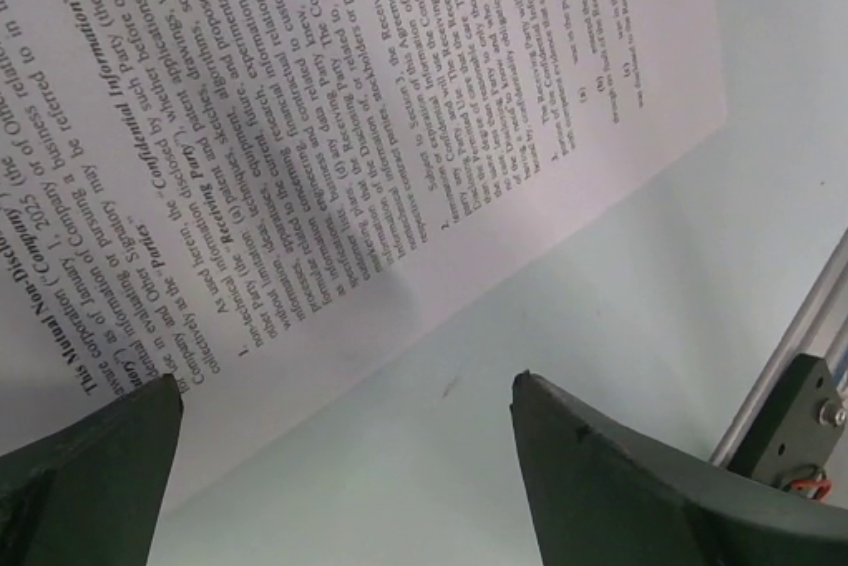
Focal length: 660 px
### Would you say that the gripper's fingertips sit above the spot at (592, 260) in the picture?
no

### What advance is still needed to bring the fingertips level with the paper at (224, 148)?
4.0cm

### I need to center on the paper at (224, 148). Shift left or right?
left

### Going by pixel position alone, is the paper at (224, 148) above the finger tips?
yes

